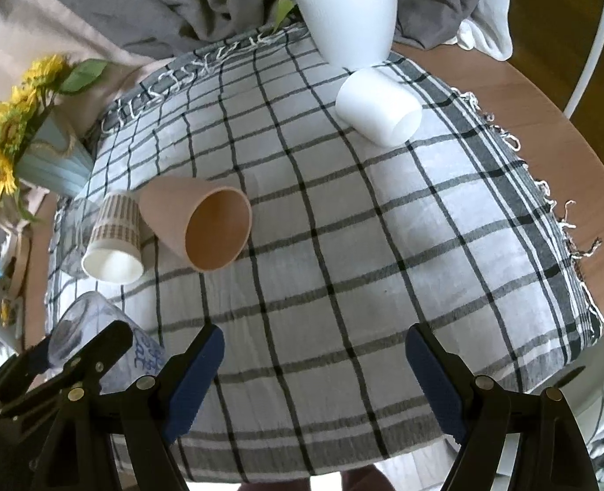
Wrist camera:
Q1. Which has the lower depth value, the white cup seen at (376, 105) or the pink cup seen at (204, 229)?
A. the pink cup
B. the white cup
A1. B

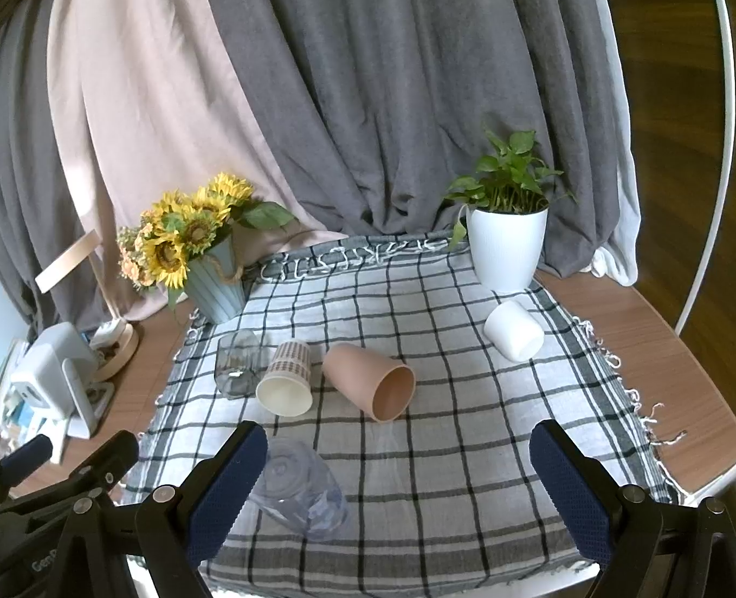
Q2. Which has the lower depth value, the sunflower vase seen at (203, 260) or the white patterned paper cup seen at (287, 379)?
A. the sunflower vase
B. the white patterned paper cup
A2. B

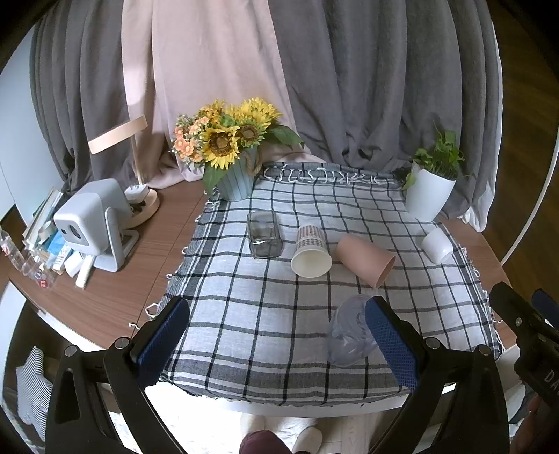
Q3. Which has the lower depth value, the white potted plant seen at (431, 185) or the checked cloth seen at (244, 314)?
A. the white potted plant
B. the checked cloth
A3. B

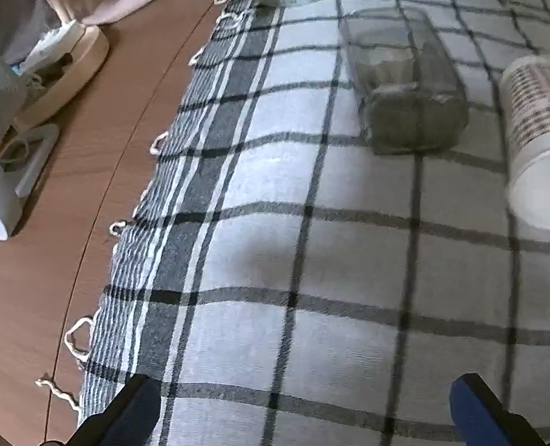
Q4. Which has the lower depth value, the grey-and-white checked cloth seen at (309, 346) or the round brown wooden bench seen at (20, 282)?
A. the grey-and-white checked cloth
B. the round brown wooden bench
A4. A

